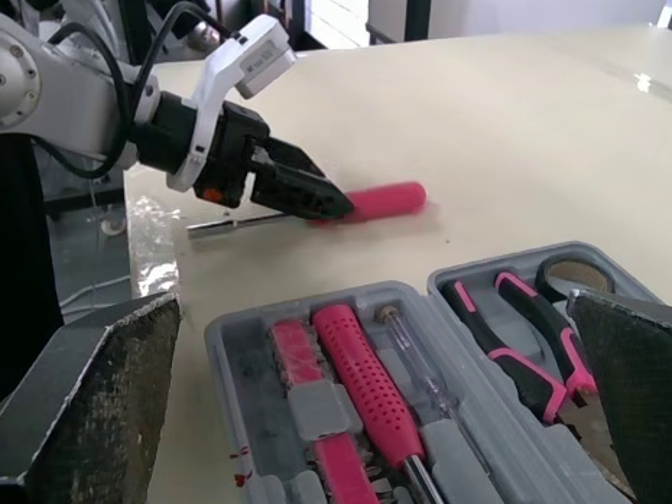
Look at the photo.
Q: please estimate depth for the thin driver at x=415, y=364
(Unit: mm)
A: Roughly 281 millimetres from the viewpoint.
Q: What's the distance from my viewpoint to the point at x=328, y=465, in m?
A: About 0.232 metres from the camera.
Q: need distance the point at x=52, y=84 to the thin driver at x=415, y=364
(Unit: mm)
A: Estimated: 245 millimetres.
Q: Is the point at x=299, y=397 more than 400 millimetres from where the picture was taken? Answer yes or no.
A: no
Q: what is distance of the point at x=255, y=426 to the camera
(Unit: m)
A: Its depth is about 0.256 metres.
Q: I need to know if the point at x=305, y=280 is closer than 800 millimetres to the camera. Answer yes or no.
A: yes
